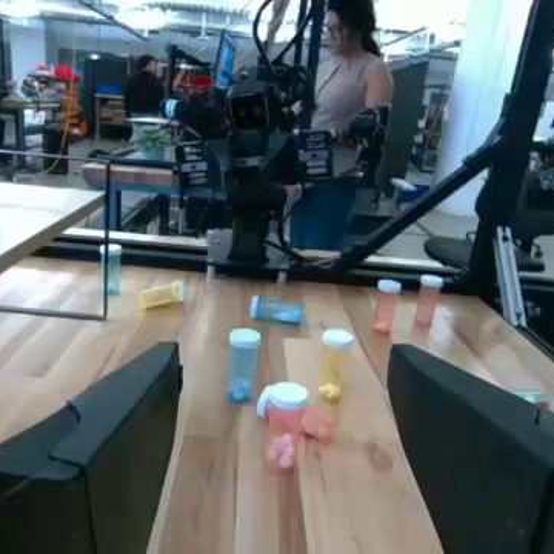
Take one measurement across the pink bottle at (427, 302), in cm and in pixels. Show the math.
Real size ≈ 6.3 cm
Endpoints: (424, 324), (432, 275)
Apparent size = √((432 − 424)² + (324 − 275)²) = 50 px
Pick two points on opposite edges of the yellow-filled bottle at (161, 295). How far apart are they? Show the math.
Real size ≈ 5.9 cm
Endpoints: (137, 300), (183, 291)
Apparent size = √((183 − 137)² + (300 − 291)²) = 47 px
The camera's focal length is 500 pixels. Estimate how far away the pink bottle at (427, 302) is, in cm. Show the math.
Depth = focal length × real size / apparent size = 500 × 6.3 / 50 = 63.0 cm
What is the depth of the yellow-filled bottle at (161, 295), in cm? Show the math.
Depth = focal length × real size / apparent size = 500 × 5.9 / 47 = 62.8 cm
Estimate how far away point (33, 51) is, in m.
4.045
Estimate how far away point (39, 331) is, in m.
0.524
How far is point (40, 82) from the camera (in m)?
4.064
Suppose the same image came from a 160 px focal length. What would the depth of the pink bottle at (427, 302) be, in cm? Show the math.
Depth = focal length × real size / apparent size = 160 × 6.3 / 50 = 20.2 cm
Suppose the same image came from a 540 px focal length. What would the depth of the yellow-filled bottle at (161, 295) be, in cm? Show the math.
Depth = focal length × real size / apparent size = 540 × 5.9 / 47 = 67.8 cm
